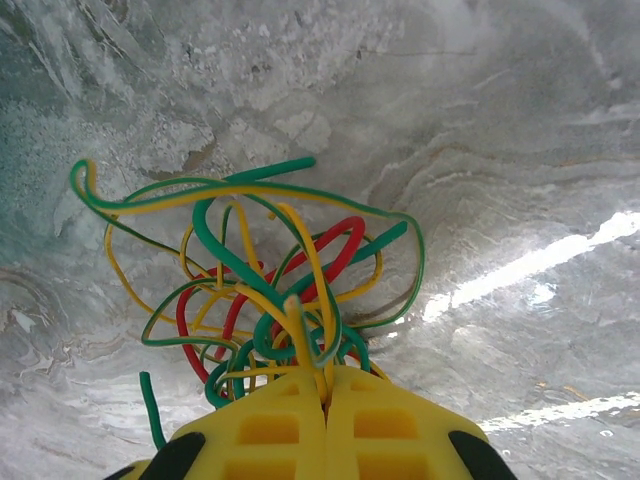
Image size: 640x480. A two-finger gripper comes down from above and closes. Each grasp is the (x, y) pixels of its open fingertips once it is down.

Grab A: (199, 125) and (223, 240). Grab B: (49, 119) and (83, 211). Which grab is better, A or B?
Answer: A

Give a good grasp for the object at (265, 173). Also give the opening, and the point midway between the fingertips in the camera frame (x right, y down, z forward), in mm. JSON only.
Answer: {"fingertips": [[184, 120], [211, 249]], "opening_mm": 45, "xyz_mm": [-40, -17, 129]}

